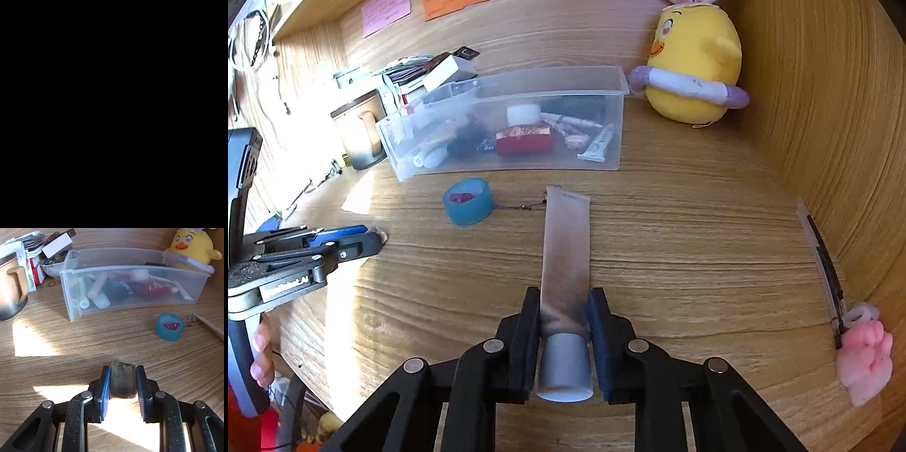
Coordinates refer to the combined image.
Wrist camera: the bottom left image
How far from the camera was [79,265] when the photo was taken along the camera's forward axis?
0.263 m

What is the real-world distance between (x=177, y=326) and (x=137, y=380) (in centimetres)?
9.7

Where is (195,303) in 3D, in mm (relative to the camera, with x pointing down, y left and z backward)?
(-79, -179, -233)

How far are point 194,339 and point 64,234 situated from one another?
35.0cm

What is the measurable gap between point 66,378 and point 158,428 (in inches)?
4.11

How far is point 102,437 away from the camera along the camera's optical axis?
0.297 ft

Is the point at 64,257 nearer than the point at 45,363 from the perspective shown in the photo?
No

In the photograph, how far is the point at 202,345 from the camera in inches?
6.16

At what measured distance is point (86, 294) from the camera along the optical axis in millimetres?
166

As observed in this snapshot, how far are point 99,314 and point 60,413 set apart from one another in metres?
0.156

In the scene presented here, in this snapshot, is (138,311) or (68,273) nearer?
(68,273)

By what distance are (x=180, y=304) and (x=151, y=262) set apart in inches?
5.30

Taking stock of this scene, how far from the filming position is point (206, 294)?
27.3cm

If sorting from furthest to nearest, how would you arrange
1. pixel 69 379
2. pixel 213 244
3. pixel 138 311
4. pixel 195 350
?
pixel 213 244 → pixel 138 311 → pixel 195 350 → pixel 69 379

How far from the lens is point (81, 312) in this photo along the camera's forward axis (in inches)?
7.40

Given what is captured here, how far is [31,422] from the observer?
0.054 meters

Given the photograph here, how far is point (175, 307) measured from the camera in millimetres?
218

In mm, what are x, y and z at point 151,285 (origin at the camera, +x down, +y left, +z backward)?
(-82, -58, -177)

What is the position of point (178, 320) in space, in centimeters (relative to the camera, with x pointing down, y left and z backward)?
(-2.7, -9.2, -16.4)

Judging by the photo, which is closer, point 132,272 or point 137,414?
point 137,414

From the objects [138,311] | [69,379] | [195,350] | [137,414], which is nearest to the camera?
[137,414]

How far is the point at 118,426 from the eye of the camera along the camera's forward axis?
98 mm

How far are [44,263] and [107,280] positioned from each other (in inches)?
8.21
